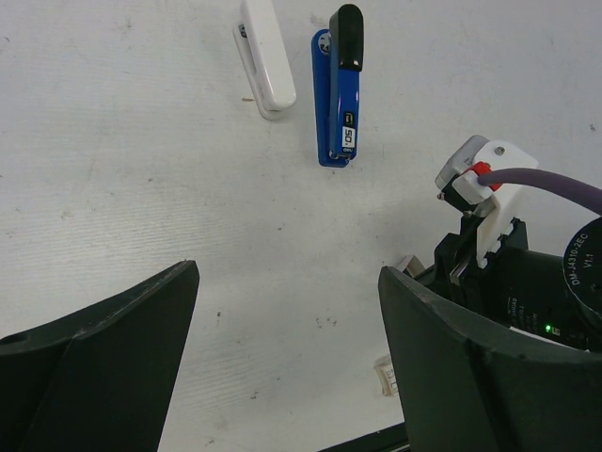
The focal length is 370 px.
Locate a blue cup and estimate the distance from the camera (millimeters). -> can't see any blue cup
